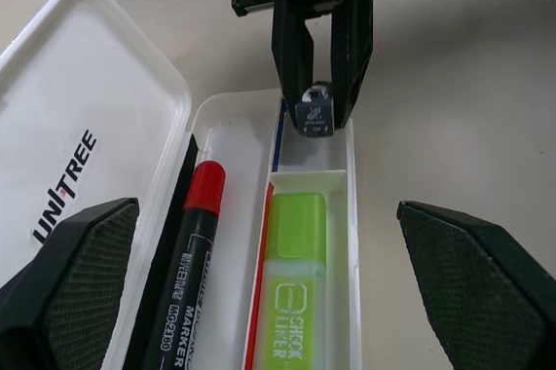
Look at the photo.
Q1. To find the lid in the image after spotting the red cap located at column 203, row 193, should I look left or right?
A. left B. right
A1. B

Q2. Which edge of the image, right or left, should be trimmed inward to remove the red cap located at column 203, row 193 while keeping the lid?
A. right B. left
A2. B

